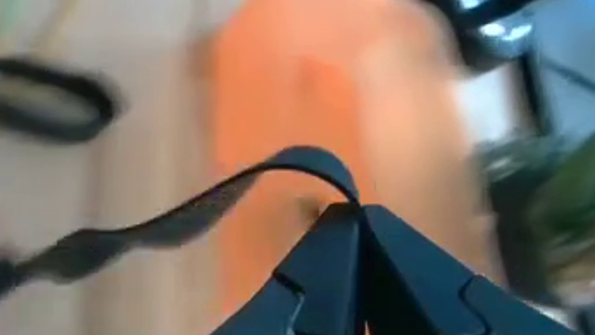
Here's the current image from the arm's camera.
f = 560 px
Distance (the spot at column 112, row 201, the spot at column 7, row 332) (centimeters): 6
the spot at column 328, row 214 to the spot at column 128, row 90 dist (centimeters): 18
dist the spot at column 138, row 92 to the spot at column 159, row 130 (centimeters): 2
